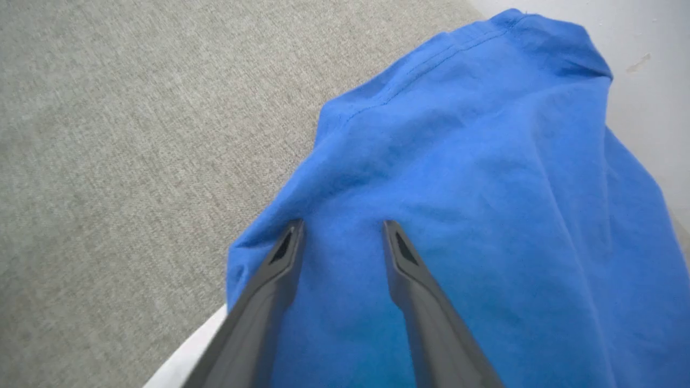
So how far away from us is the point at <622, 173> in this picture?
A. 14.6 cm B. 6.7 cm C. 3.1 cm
A
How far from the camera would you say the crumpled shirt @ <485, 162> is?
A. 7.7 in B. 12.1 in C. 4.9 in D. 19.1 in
C
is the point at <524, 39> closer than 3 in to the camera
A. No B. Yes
A
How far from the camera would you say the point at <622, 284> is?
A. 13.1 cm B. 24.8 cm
A
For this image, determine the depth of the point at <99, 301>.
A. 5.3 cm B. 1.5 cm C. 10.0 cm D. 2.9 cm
C
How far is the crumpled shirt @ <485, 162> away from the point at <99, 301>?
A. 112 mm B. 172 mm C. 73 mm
B
